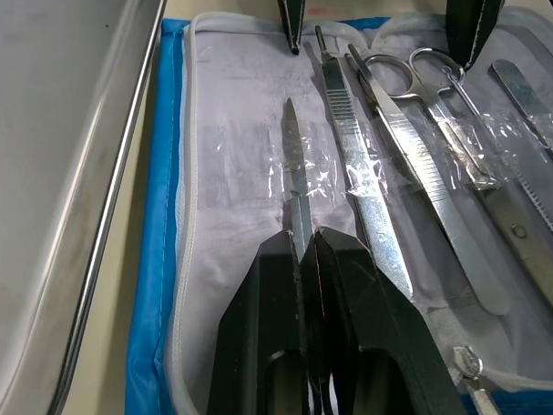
[request] Which is at a greater distance from the camera, the surface at (151,236) or the surface at (121,48)?
[reply] the surface at (121,48)
[request] What's nearer the camera in this picture, the surface at (497,58) or the surface at (157,141)?
[reply] the surface at (157,141)
[request] Can you tell how far the surface at (430,150) is from the camera?
[reply] 13.3 cm
[request] How much distance separates the camera from the surface at (103,300)?
[reply] 10.6 cm
[request] Estimate how far from the lens the surface at (122,186) is.
[reply] 12.6 cm
